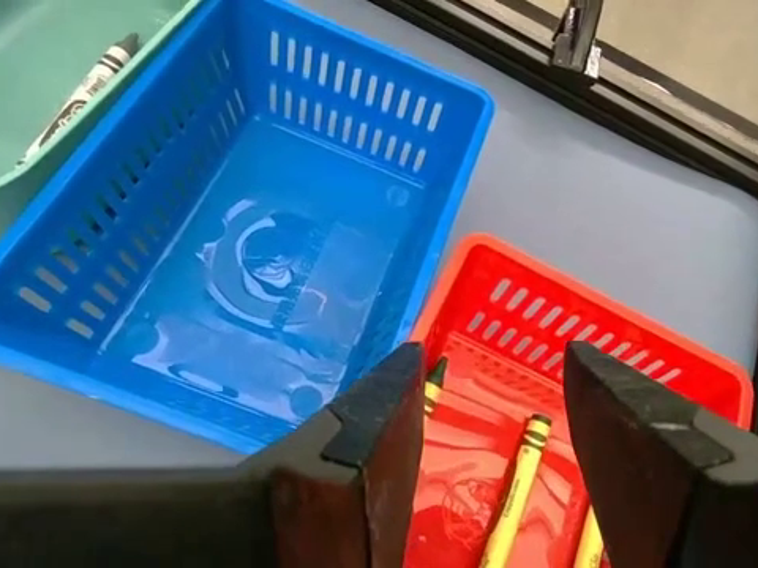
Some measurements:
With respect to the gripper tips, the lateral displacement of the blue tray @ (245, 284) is 92 millimetres left.
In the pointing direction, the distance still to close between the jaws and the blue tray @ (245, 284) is 95 millimetres.
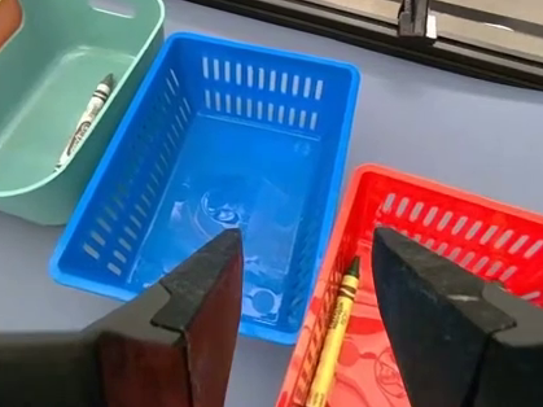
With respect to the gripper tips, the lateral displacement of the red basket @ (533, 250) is 114 millimetres right.
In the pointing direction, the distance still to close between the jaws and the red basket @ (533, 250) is 80 millimetres.
